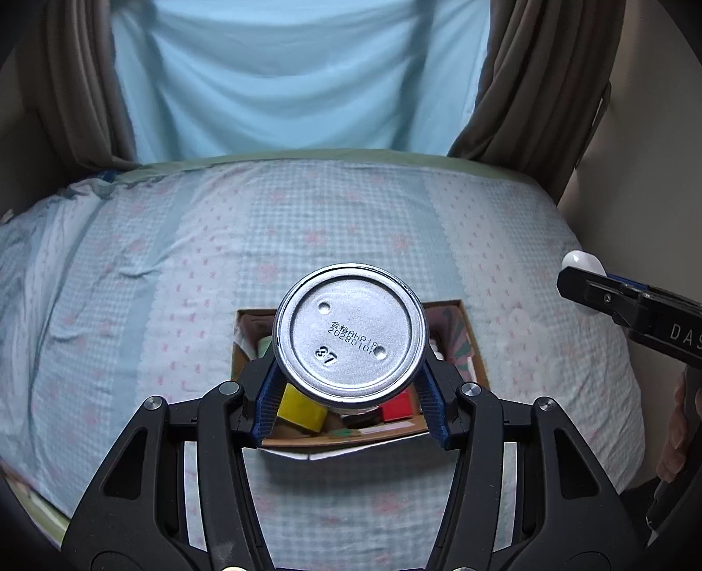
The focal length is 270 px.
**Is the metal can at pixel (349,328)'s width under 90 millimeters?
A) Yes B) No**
A)

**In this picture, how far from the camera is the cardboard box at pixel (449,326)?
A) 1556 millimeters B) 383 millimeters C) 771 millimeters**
B)

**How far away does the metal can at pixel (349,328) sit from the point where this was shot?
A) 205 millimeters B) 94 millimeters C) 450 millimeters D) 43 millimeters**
B)

